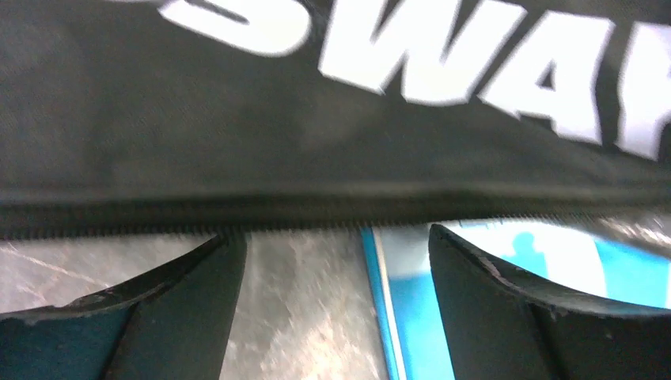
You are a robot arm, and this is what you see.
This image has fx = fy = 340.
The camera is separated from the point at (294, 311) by 16.2 cm.
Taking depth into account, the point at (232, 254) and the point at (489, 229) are 11.2 cm apart.
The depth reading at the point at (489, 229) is 15.5 cm.
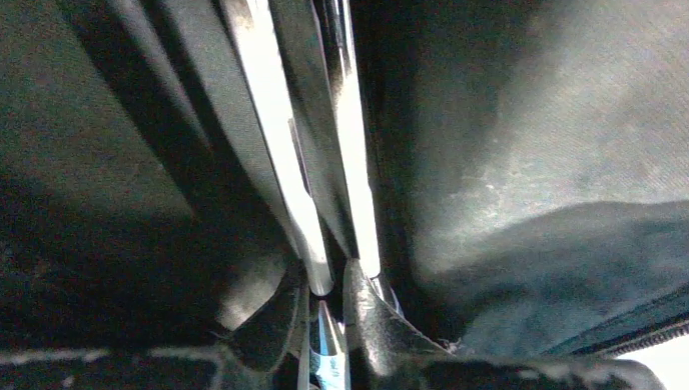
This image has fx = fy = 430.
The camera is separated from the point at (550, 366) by 3.3 cm.
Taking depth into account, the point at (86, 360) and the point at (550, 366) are 3.6 cm apart.
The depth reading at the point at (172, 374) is 3.2 cm.
